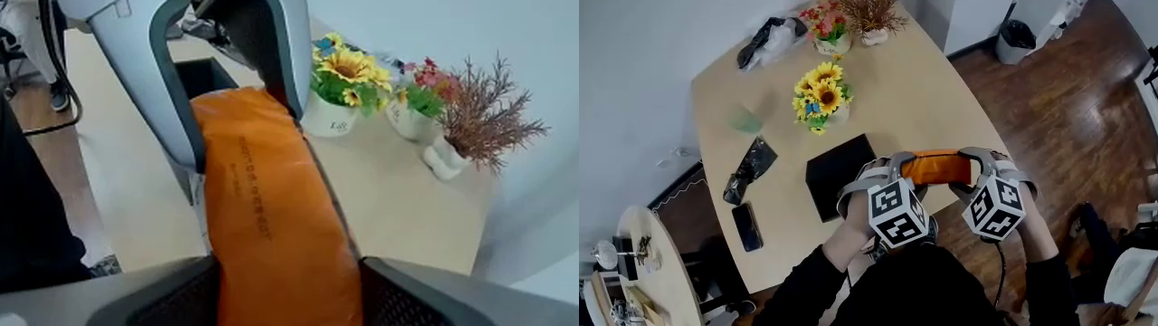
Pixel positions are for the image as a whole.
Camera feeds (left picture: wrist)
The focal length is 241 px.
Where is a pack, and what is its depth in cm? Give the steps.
Location: (273, 241)
Endpoints: (207, 236), (344, 226)
Apparent size = √((344 − 207)² + (236 − 226)²) = 137 px
True size ≈ 5.7 cm
Depth = focal length × true size / apparent size = 241 × 5.7 / 137 = 10.0 cm
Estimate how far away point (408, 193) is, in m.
0.459
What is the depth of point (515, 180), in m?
0.693
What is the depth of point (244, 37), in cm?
16.0
